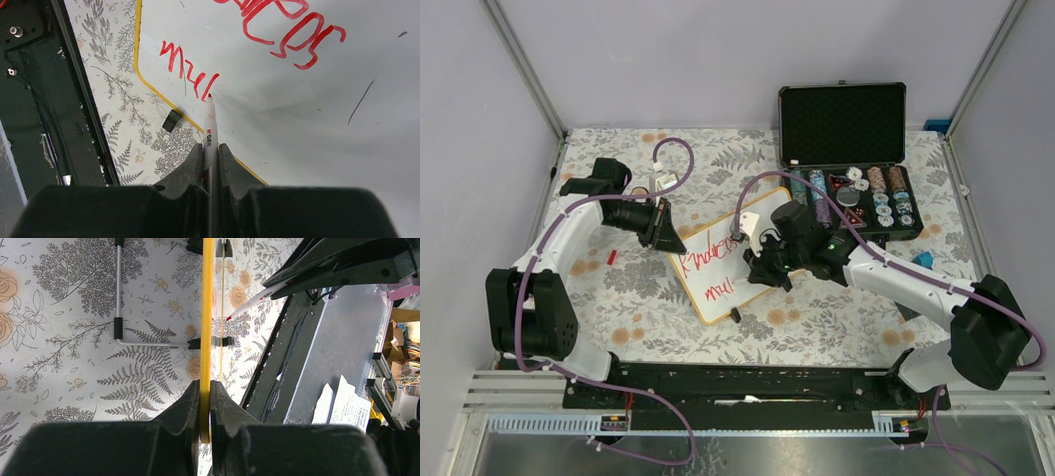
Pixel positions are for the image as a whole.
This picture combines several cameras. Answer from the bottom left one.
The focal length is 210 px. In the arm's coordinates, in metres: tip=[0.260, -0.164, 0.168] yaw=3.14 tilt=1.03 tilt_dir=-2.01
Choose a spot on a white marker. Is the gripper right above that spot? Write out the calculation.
White marker: pixel (252, 300)
Spot straight below the gripper: (139, 375)
Gap right in the image ≈ 0.095 m
Gap up in the image ≈ 0.088 m
Image right, in the arm's axes = (cos(yaw), sin(yaw)) = (cos(3.14), sin(3.14)) = (-1.000, 0.002)
Image up, in the arm's axes = (-sin(yaw), cos(yaw)) = (-0.002, -1.000)
Move = gap right × image right + gap up × image up = 0.095 × (-1.000, 0.002) + 0.088 × (-0.002, -1.000) = (-0.095, -0.088) m
Target = tip + move = (0.260, -0.164) + (-0.095, -0.088) = (0.165, -0.252) m
Distance to move = √((-0.095)² + (-0.088)²) = 0.129 m
Lined up (within 0.02 m)? 0.129 ≥ 0.02, so no
